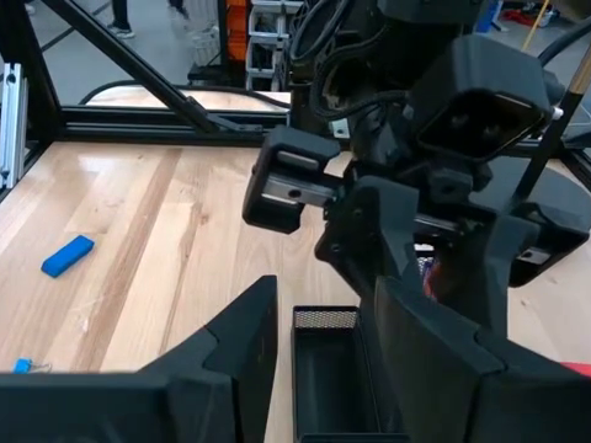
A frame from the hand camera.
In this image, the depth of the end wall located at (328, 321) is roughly 32.7 cm.
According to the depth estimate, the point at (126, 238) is 41.1 cm from the camera.
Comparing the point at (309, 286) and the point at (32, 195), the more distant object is the point at (32, 195).
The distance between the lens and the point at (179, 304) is 35.3 cm.
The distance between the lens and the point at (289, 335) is 33.6 cm.
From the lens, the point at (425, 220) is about 20.3 cm away.
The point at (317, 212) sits 45.8 cm from the camera.
